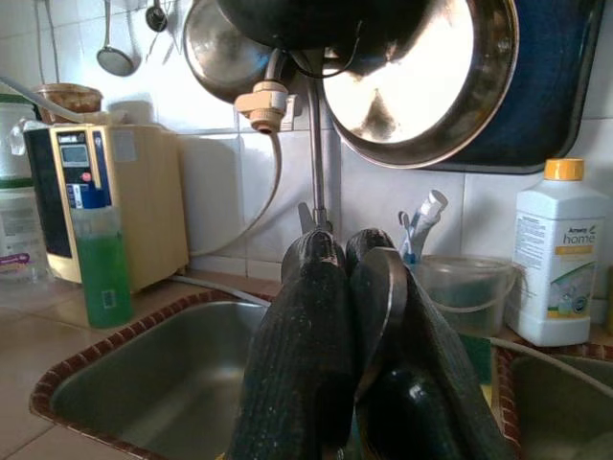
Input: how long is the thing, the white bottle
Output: 22.3 cm.
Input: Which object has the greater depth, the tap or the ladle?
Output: The ladle.
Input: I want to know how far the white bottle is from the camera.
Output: 44.0 cm.
